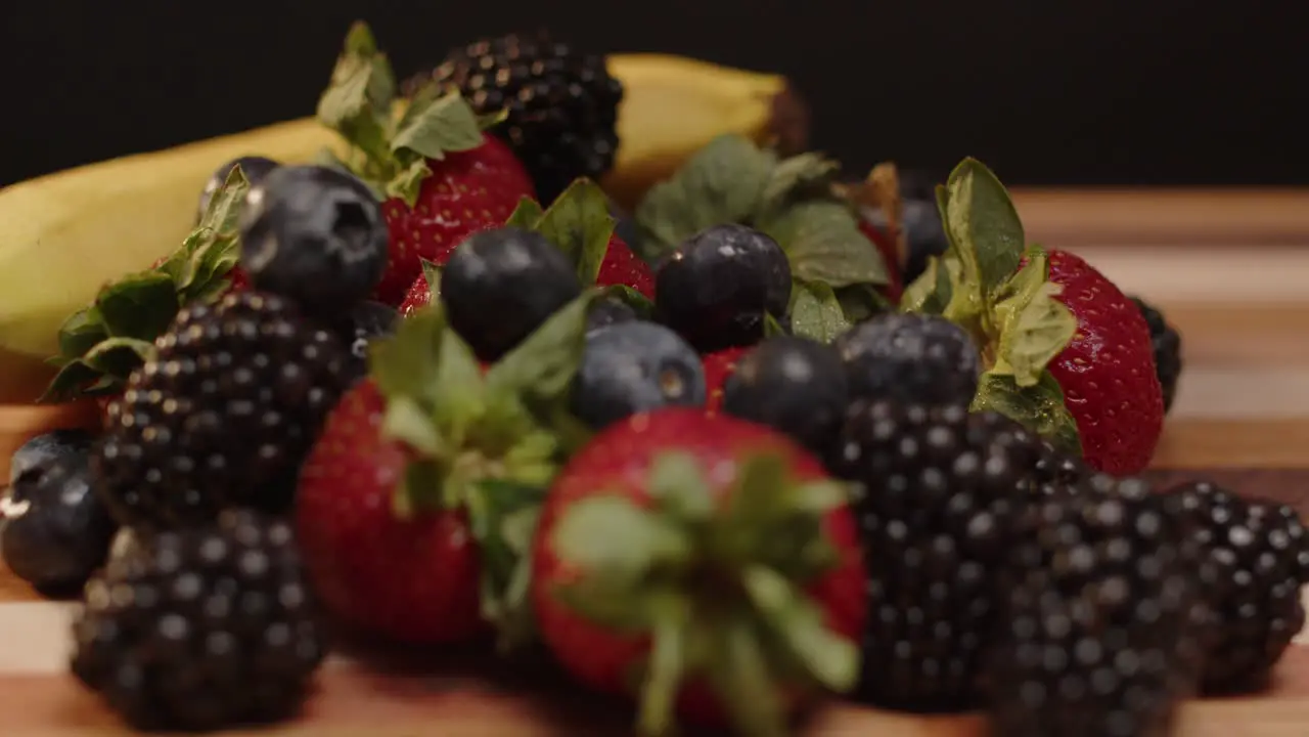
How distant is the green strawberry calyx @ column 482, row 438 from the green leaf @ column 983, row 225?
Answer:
0.076 m
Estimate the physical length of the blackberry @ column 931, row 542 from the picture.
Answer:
0.028 m
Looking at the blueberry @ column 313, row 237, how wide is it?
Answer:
0.016 m
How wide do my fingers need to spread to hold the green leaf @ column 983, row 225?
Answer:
0.008 m
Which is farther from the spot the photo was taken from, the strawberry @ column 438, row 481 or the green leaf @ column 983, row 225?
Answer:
the green leaf
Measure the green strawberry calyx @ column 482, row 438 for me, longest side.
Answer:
0.032 m
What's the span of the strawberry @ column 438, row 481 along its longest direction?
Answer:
0.038 m
